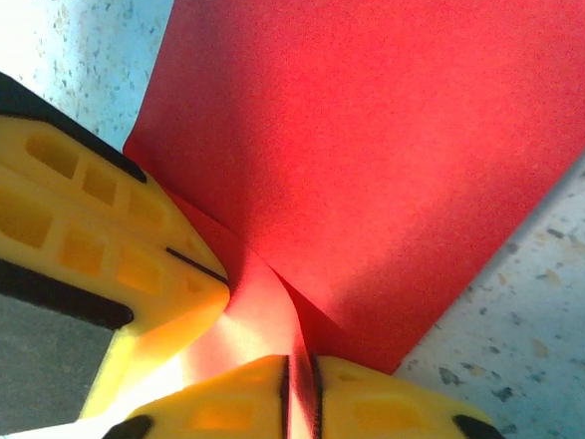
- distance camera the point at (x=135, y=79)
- 11.4 centimeters.
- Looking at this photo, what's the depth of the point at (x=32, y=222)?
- Close to 6.9 centimeters.
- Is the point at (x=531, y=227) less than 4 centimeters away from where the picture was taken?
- no
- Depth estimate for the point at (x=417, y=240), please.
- 7.6 centimeters, roughly.
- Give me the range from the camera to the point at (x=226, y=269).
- I'd estimate 10.4 centimeters.
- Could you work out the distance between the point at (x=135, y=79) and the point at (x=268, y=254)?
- About 6.6 centimeters, straight-line.
